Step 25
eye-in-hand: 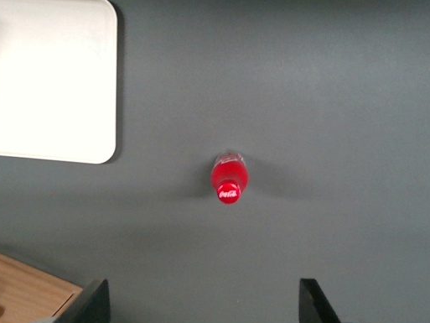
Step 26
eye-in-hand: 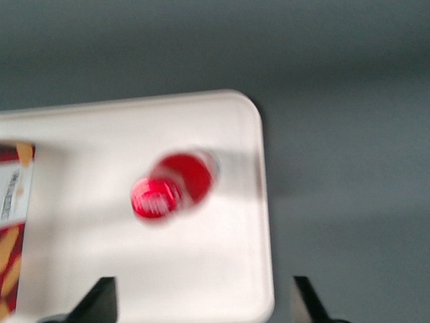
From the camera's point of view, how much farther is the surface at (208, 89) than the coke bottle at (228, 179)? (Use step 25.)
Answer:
15.2 centimetres
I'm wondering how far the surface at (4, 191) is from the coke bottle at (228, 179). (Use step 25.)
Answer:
43.6 centimetres
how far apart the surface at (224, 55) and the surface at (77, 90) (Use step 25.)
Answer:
25.0 centimetres
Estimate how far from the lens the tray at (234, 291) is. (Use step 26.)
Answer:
37.6 centimetres
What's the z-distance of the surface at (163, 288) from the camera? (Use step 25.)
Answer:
59.2 centimetres
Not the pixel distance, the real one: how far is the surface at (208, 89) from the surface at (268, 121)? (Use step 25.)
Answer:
11.2 centimetres
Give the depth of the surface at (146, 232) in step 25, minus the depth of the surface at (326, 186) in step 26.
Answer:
21.0 centimetres
